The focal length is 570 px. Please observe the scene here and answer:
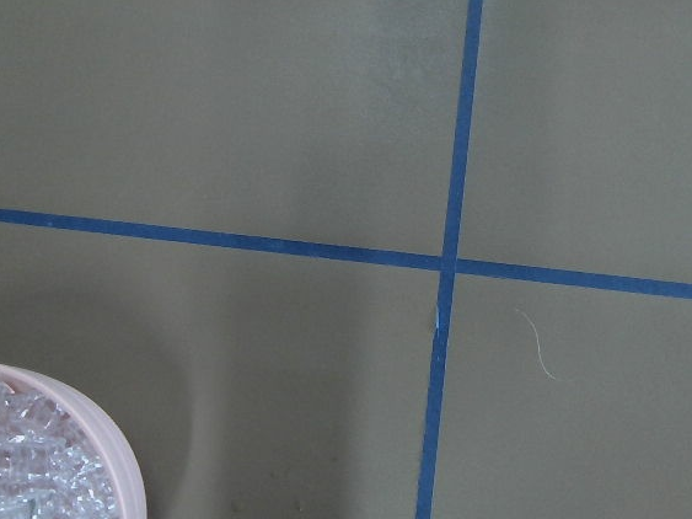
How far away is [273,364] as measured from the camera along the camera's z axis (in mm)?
396

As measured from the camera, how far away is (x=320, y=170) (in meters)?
0.408

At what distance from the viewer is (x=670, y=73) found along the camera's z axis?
39.5cm

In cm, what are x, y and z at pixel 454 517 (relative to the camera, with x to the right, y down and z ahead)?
(7.1, 17.0, 37.7)

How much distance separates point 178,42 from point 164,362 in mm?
237

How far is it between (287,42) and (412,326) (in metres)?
0.227

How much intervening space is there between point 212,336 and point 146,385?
57mm

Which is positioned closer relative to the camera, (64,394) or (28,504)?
(64,394)

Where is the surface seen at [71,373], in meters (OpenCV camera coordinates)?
(-0.195, 0.081, 0.406)

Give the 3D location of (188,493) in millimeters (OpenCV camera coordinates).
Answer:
(-107, 160, 391)

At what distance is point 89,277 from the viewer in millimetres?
413

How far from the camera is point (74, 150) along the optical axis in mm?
424

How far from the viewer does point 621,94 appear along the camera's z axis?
396mm

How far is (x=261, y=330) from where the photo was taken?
0.399 meters

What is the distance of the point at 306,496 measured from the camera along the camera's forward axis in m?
0.385

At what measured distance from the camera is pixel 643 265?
1.258 ft

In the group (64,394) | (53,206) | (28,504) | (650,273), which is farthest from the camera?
(53,206)

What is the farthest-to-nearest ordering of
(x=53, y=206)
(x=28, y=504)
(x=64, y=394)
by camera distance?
(x=53, y=206), (x=28, y=504), (x=64, y=394)

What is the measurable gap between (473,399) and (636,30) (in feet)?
0.933

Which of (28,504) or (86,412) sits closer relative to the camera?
(86,412)

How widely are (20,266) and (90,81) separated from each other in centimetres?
14.7

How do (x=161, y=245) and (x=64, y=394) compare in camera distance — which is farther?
(x=161, y=245)

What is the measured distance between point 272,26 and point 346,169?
0.403 ft
